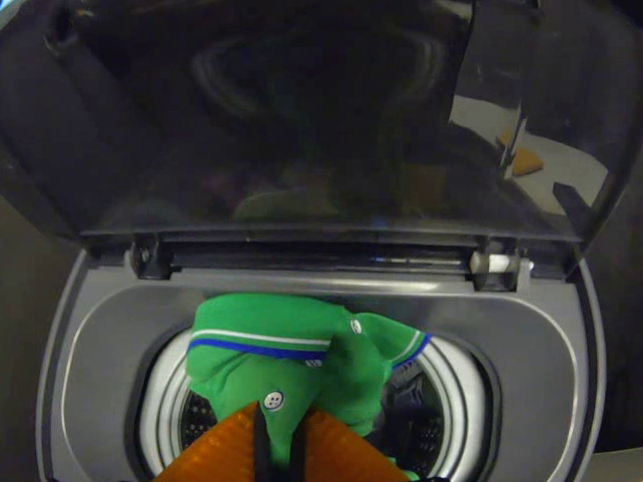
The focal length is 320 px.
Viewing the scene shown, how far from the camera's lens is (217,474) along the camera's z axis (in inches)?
2.79

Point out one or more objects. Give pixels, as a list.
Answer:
- green shirt (285, 357)
- top-loading washing machine (534, 363)

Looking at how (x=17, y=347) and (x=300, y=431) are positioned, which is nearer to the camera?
(x=300, y=431)

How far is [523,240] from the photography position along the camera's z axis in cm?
19.5

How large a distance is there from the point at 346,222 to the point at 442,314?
99mm

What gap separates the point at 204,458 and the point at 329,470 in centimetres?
4.4

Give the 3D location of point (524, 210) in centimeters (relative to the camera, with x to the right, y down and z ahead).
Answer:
(13.1, -2.6, 17.5)

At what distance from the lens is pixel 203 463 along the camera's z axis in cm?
7.6

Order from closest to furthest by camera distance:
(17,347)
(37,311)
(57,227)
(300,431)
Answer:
(300,431) → (17,347) → (37,311) → (57,227)

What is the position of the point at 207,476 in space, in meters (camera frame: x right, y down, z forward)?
(-0.033, 0.084, 0.069)

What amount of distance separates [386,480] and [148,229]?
0.232 meters

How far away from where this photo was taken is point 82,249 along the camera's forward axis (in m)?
0.243

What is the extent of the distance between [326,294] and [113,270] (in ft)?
0.613

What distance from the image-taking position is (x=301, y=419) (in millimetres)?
116

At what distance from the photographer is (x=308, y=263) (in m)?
0.215

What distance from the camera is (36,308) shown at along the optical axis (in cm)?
18.5

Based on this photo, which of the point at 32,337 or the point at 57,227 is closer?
the point at 32,337

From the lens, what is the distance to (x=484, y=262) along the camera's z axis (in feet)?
0.635
